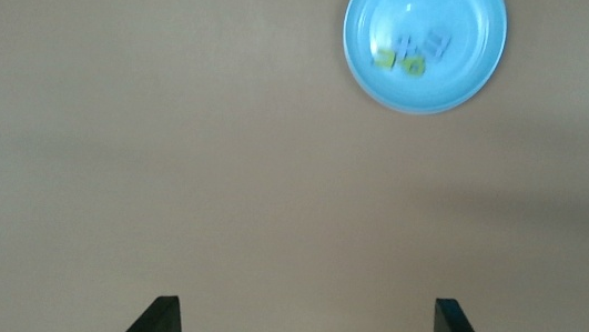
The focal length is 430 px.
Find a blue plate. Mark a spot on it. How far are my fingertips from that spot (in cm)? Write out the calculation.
Where the fingertips would meet: at (307, 322), depth ≈ 16.4 cm
Blue plate: at (425, 24), depth ≈ 55.0 cm
Ahead = object depth - fingertip depth = 55.0 - 16.4 = 38.6 cm
Right of the fingertips ≈ 12.7 cm
Down from the fingertips ≈ -23.6 cm
Straight-line distance = √(ahead² + right² + down²) = √(38.6² + 12.7² + (-23.6)²) = 47.0 cm
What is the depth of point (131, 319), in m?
0.709
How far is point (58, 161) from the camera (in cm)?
67.4
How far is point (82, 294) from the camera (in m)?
0.714
